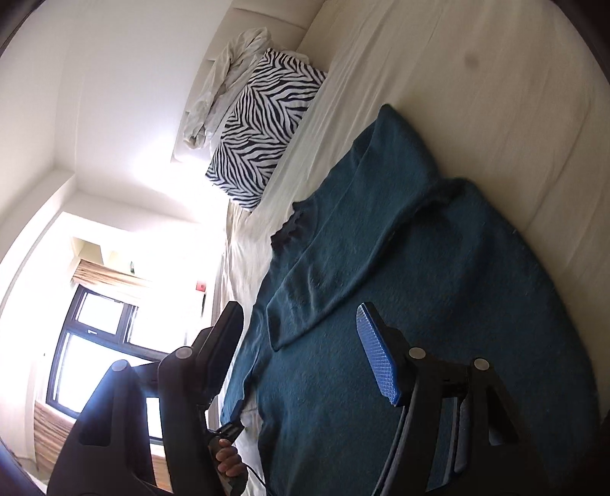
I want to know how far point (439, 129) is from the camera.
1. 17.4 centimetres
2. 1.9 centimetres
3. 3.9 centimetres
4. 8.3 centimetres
1
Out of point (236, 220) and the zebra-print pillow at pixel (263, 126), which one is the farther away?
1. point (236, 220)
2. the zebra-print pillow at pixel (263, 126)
1
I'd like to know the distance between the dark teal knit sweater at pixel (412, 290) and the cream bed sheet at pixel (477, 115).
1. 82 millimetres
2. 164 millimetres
2
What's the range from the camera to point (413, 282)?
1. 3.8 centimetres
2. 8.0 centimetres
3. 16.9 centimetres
3
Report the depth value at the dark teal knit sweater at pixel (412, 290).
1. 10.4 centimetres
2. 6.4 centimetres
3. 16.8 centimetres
3
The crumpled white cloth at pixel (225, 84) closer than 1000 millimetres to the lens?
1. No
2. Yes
2
